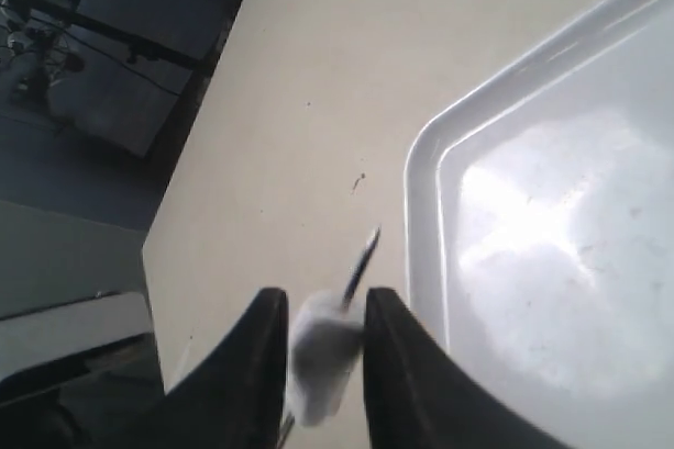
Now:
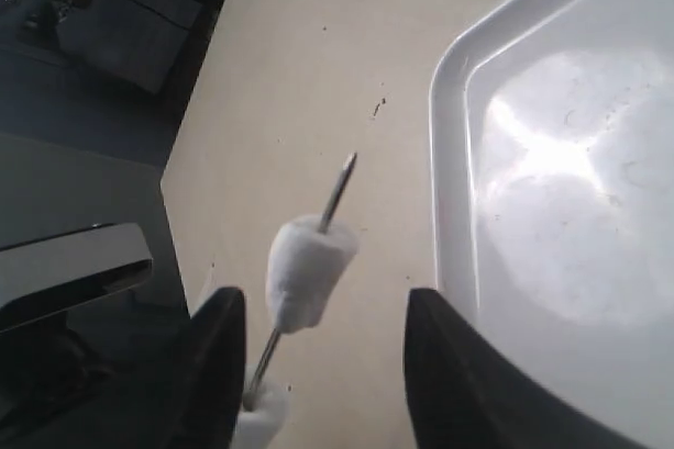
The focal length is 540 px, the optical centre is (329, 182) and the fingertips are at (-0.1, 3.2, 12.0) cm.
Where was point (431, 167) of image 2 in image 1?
[406, 244]
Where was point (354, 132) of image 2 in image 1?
[335, 205]
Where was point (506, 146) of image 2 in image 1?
[475, 226]
